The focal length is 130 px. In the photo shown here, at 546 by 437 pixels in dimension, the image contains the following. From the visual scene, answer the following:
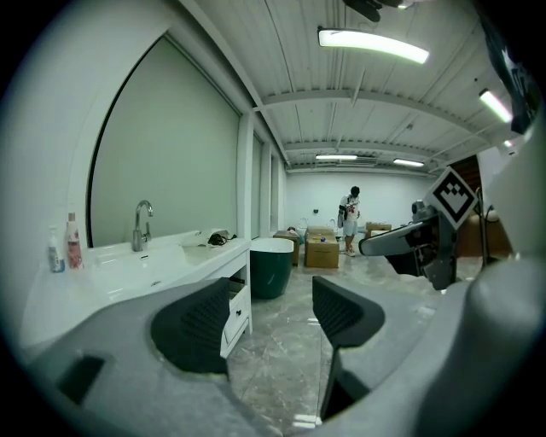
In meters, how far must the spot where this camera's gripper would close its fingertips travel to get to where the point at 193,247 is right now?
0.785

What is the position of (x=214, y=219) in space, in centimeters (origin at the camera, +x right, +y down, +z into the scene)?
(-65.3, 3.4, 135.5)

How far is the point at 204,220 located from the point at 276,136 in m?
2.407

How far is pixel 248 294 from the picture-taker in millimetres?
815

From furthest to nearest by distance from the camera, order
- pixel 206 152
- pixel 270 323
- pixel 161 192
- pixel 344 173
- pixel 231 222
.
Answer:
pixel 344 173, pixel 231 222, pixel 206 152, pixel 270 323, pixel 161 192

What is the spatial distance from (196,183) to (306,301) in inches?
66.22

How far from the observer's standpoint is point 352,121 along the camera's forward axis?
2053 mm

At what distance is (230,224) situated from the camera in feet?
5.475

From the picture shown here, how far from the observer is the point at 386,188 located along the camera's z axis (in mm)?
3865

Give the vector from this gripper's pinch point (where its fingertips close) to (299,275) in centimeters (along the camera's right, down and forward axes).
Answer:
(41.2, 87.7, 180.6)

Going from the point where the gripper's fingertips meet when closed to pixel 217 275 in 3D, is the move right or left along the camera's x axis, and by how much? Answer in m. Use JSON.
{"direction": "left", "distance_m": 0.251}

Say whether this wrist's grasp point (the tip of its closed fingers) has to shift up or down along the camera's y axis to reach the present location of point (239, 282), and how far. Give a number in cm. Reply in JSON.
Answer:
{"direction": "down", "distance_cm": 39.9}

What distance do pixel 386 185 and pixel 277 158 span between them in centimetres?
416.7

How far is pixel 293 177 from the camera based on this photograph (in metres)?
4.646

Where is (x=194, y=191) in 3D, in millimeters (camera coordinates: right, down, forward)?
(-729, -231, 1066)

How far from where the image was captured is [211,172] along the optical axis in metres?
1.273

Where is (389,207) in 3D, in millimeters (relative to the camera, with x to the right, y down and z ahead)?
(4350, -333, 3865)

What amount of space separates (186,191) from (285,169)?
3.952 metres

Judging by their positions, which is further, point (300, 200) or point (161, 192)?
point (300, 200)

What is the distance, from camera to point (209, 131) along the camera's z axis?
3.817 feet

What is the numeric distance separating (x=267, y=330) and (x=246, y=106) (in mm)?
2712

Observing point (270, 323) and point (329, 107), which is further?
point (329, 107)

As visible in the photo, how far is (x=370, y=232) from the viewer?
339.7 centimetres

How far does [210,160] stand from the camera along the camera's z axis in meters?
1.237

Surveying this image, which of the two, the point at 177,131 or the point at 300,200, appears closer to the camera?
the point at 177,131

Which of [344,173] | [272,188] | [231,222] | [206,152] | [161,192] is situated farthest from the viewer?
[344,173]

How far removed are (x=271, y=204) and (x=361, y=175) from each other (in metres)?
3.543
